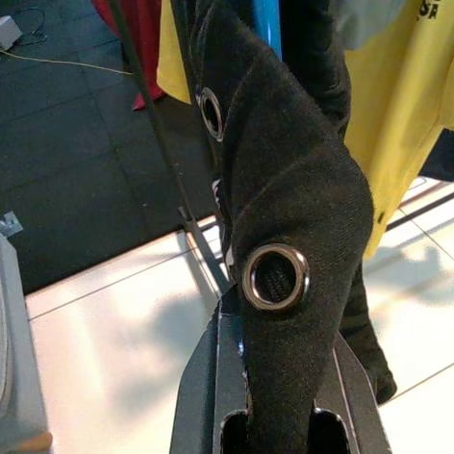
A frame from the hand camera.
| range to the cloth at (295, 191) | 0.07 metres |
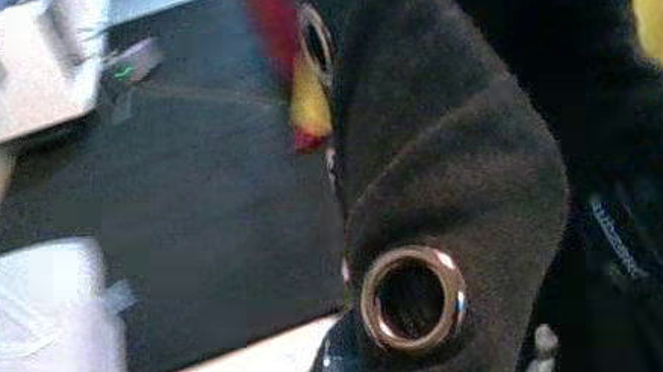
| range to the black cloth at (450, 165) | 0.07 metres |
